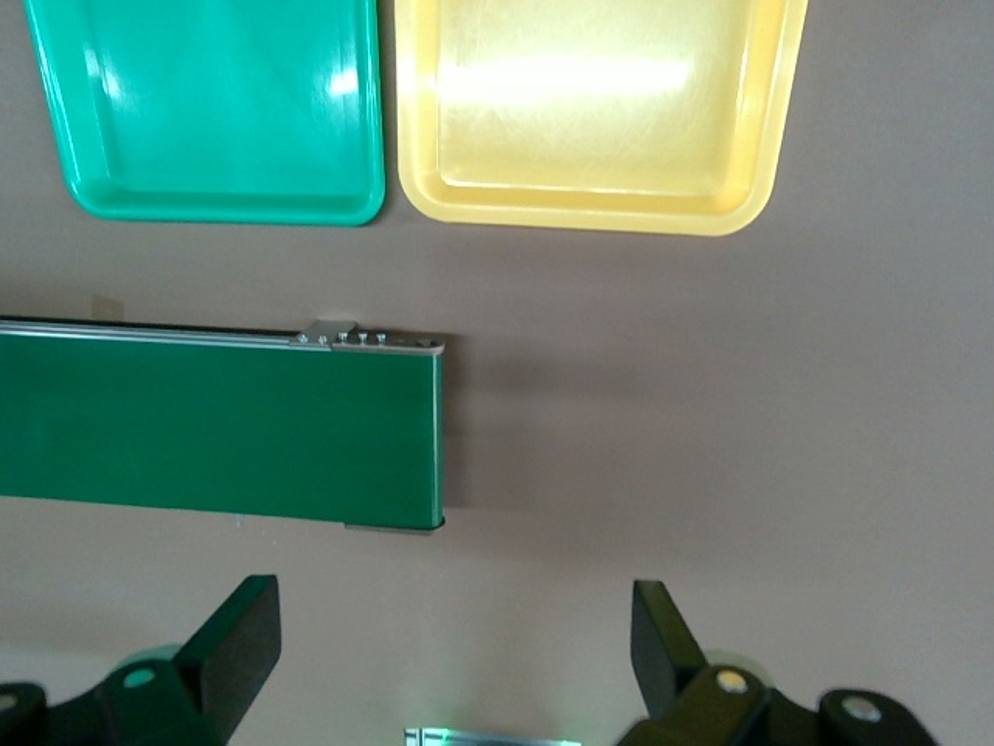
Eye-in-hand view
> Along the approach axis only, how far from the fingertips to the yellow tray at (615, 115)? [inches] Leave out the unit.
11.6
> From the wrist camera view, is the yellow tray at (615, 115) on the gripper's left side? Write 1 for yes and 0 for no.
0
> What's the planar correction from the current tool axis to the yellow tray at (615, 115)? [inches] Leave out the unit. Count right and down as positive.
3.8, -8.5
